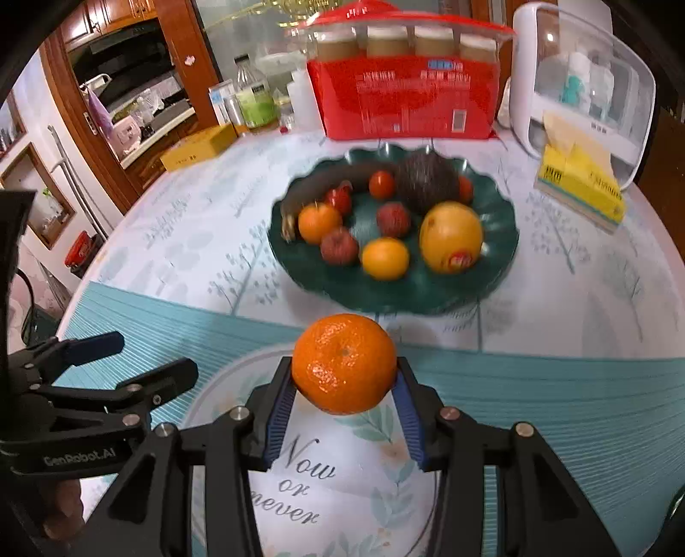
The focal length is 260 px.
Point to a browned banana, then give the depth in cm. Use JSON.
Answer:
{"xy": [325, 184], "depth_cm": 24.8}

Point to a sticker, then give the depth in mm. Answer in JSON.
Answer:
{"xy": [460, 261], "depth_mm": 178}

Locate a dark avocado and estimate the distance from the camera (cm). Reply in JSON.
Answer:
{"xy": [423, 182], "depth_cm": 20.0}

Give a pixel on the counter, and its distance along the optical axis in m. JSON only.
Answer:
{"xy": [556, 386], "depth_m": 0.138}

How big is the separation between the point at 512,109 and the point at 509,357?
0.440 meters

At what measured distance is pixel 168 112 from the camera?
3.350 feet

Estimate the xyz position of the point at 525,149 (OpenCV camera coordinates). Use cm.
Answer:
(29.9, -23.8, 30.1)

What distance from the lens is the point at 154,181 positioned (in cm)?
104.8

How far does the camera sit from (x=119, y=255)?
1.086ft

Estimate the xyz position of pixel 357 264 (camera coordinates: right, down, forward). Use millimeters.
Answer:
(11, -25, 219)

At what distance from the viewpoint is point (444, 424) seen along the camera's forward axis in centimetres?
6.9

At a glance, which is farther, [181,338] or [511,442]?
[181,338]

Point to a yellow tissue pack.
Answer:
[582, 180]

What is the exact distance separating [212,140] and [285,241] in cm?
40.2

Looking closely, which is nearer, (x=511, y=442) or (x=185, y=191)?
(x=511, y=442)

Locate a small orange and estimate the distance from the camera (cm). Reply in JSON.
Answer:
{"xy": [384, 258], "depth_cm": 18.9}

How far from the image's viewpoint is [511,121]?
0.328m

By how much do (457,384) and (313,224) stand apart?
17.2cm

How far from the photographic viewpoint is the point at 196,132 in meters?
1.236

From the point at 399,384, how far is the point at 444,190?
6.66 inches

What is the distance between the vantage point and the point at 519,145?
12.65 inches

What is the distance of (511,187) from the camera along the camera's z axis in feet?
0.853

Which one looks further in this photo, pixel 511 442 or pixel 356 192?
pixel 356 192
